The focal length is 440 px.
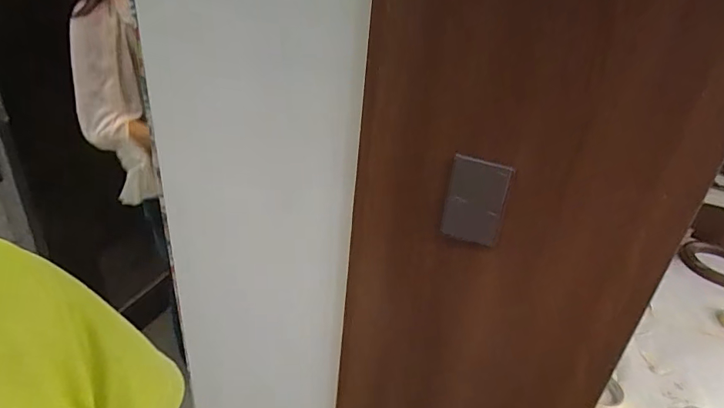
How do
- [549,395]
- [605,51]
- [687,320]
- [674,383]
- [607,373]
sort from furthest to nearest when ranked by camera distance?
[687,320], [674,383], [549,395], [607,373], [605,51]

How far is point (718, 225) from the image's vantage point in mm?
1474

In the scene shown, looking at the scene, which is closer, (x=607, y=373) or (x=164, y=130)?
(x=607, y=373)

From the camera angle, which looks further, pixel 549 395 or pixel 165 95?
pixel 165 95

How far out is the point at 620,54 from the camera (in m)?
0.48

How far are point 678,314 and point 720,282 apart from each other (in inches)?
12.05

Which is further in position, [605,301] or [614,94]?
[605,301]

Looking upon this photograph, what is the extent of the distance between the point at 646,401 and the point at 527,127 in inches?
24.00

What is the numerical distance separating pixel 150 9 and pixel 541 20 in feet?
1.88

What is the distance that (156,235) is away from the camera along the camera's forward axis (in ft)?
4.88

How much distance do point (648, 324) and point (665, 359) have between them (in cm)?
12.0

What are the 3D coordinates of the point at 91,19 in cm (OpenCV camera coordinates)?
(-58.9, -40.1, 101.0)

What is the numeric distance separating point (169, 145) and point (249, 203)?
24.0 centimetres

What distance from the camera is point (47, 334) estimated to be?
0.647ft

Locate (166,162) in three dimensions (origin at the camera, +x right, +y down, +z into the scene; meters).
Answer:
(-0.503, -0.107, 1.176)

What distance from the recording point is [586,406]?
0.68 meters

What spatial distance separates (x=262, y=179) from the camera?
112.3 cm

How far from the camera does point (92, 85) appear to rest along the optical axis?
1102 mm

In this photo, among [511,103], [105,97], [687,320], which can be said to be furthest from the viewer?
[105,97]

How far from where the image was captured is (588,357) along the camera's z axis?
2.093 feet

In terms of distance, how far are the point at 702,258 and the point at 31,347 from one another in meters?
1.61

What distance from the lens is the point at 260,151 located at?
103.0 cm

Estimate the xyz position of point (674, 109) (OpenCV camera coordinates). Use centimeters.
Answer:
(35.2, -10.6, 49.0)
